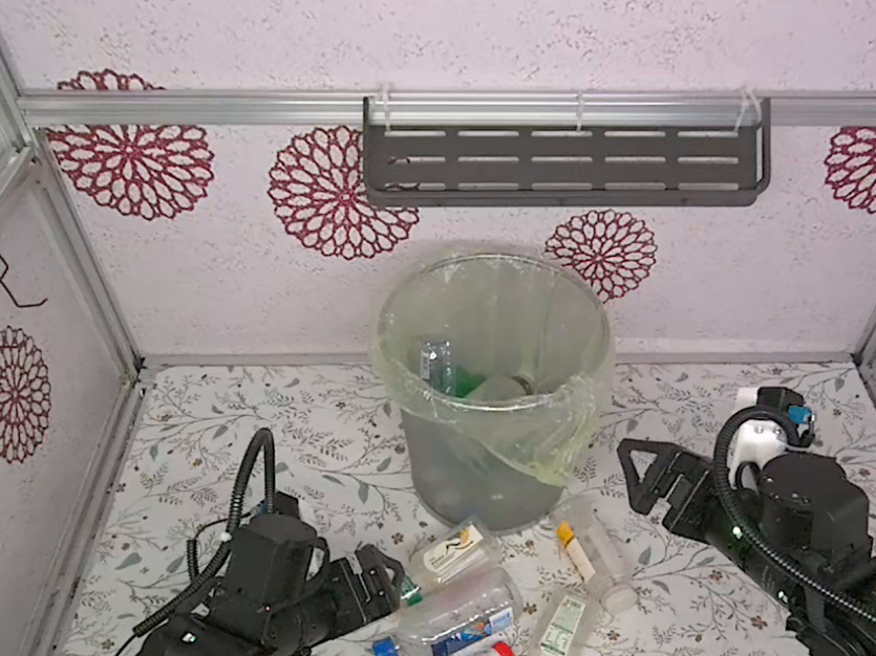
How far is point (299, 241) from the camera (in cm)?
111.6
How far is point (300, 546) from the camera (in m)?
0.625
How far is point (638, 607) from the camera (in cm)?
96.0
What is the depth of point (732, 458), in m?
1.116
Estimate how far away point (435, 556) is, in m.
0.945
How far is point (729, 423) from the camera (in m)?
0.587
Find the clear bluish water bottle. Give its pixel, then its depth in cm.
(436, 357), 93.7 cm
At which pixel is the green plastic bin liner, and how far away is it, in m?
(511, 356), 1.054 m
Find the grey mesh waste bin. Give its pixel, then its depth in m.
(494, 362), 1.056 m
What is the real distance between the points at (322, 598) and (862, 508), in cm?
44.8
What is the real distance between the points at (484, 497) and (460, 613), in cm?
15.6
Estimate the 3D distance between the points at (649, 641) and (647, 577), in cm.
8.9
